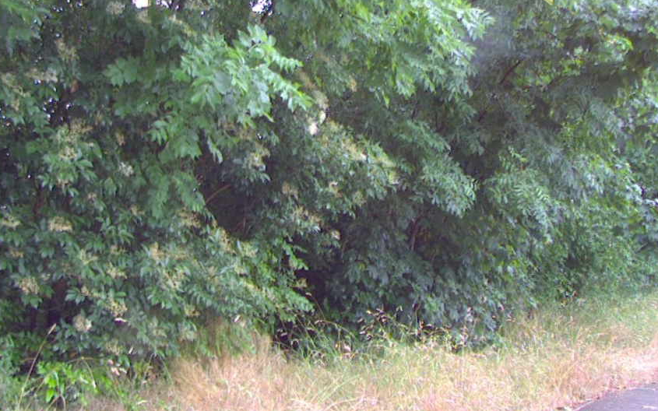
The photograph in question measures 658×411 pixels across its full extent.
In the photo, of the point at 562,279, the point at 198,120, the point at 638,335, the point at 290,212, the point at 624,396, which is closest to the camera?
the point at 198,120

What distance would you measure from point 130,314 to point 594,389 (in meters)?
5.06

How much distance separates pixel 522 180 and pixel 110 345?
4028 millimetres

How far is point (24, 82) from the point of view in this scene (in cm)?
415

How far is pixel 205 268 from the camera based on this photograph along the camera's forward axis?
5.40 metres

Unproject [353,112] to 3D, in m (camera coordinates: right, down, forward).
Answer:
(0.22, -0.91, 8.23)

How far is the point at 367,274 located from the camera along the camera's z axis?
7.92m

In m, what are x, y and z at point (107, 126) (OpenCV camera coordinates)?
(-1.39, -0.49, 4.74)

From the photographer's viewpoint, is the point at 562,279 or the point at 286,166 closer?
the point at 286,166

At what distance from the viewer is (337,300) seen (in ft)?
28.4

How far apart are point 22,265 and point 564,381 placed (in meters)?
5.15

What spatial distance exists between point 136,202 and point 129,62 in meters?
0.99

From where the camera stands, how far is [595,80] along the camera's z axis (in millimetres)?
7848

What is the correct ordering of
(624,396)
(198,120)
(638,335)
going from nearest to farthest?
(198,120) → (624,396) → (638,335)

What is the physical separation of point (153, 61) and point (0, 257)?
147 cm

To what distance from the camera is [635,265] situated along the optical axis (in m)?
14.5

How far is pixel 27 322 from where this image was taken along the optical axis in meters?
5.37

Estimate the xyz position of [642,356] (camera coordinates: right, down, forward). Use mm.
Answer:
(3568, 1732, 10009)

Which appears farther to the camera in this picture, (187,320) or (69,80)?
(187,320)

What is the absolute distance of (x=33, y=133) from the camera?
14.5ft

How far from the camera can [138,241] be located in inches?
207

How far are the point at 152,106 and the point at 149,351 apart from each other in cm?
241
